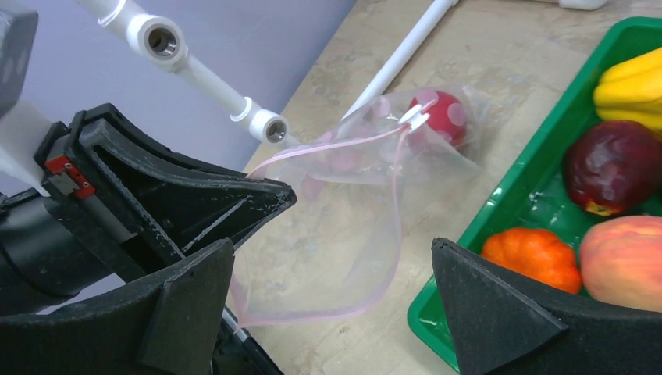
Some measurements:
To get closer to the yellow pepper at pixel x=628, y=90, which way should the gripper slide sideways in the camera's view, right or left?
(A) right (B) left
(A)
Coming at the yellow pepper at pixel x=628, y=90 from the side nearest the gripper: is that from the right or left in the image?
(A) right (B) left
(B)
